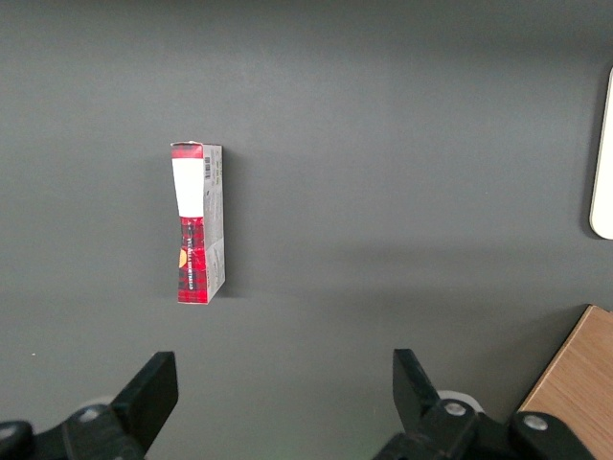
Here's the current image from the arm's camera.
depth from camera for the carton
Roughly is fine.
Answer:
0.46 metres from the camera.
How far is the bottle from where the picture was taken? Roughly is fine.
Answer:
I don't see the bottle anywhere in the frame.
